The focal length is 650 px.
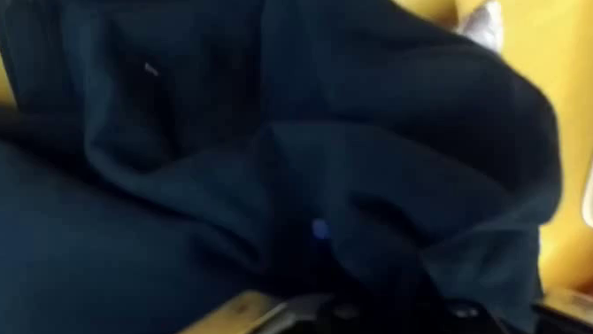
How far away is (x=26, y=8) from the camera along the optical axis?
25.0cm

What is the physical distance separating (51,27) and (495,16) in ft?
0.631

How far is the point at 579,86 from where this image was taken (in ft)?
1.260

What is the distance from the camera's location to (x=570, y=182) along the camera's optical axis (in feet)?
1.349

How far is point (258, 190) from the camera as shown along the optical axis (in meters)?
0.158

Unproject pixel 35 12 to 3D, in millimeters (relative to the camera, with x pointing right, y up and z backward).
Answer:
(-101, 59, -251)

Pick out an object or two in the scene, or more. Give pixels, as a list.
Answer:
- shirt (188, 190)

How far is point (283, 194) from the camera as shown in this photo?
0.522ft

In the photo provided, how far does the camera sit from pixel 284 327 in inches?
4.69

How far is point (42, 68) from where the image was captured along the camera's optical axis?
257 millimetres

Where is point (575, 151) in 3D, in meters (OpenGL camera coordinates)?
(0.167, 0.008, -0.403)

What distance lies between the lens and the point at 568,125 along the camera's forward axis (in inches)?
15.50
